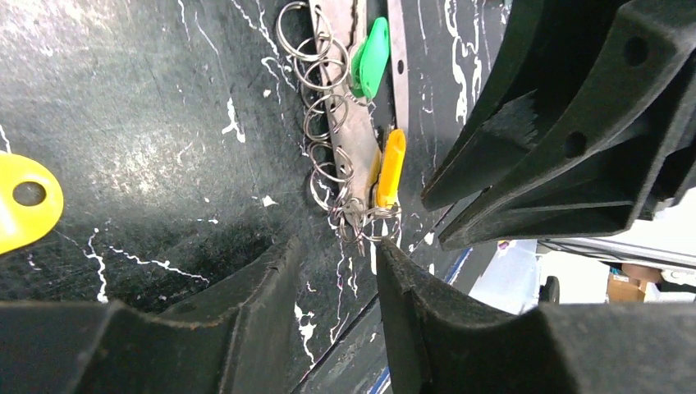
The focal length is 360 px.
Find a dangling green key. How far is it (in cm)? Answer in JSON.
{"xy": [368, 63], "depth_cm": 17.1}
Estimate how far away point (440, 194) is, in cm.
19.0
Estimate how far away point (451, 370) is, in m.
0.054
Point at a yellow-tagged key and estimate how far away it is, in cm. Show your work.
Pixel: (29, 217)
Edge pixels: (32, 160), (32, 242)
Size in the image = 242 - 160 = 82 px
Physical size ≈ 2.0 cm
Distance = focal length × physical size / size in the image = 360 × 2.0 / 82 = 8.8 cm
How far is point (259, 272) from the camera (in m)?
0.100
